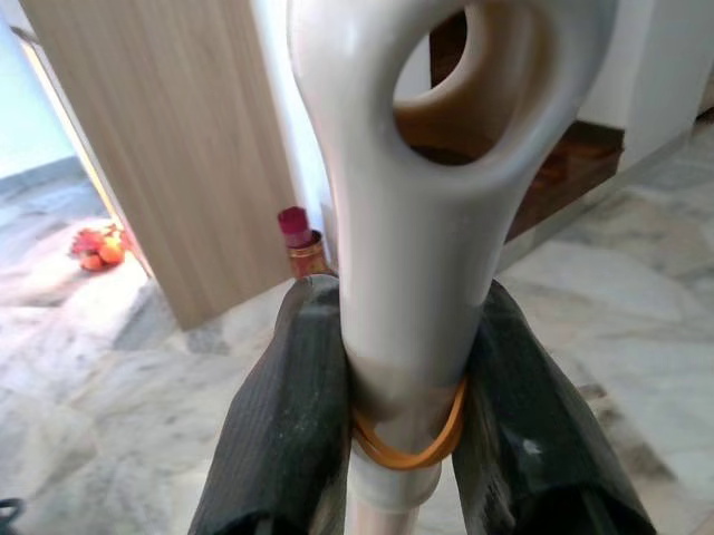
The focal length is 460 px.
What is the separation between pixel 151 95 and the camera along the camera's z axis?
997 mm

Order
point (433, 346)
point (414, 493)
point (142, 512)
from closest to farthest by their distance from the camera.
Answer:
point (433, 346)
point (414, 493)
point (142, 512)

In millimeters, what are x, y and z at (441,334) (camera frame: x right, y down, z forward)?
(11, 10, 63)

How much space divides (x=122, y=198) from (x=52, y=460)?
614 millimetres

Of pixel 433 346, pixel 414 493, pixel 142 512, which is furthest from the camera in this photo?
pixel 142 512

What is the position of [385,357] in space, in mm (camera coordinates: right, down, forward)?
(3, 13, 65)

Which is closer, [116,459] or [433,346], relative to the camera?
[433,346]

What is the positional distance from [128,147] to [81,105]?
4.67 inches

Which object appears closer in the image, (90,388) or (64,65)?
(64,65)

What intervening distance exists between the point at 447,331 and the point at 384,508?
0.189 ft

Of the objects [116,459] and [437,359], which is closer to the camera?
[437,359]

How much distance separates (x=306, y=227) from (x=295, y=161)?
19.6 centimetres

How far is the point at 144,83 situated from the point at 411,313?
111.2 cm

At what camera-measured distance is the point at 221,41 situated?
1029mm

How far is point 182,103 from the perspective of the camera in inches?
40.94

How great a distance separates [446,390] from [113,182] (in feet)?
3.753

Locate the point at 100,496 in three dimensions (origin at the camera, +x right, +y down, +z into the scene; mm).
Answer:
(-542, 477, 933)

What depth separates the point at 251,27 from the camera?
3.459 ft

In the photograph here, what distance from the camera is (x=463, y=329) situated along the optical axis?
64mm

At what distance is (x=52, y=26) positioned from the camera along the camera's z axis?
0.870m

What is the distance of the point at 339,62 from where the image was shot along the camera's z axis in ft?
0.203

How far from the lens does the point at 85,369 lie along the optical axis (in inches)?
49.36

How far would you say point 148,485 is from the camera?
3.077ft
